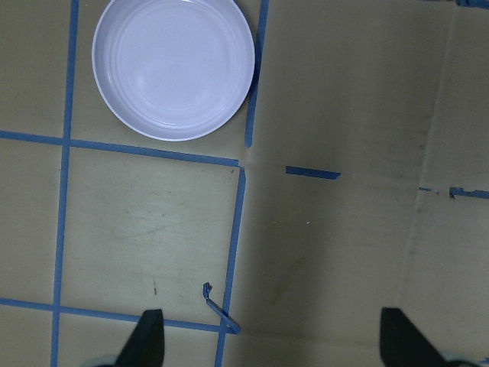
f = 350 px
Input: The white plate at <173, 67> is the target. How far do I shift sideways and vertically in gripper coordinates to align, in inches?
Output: left 4.2 inches; up 6.9 inches
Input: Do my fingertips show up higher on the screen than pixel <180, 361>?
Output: yes
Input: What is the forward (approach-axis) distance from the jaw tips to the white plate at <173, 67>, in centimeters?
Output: 31.2 centimeters
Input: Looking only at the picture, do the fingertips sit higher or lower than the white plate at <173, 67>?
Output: lower
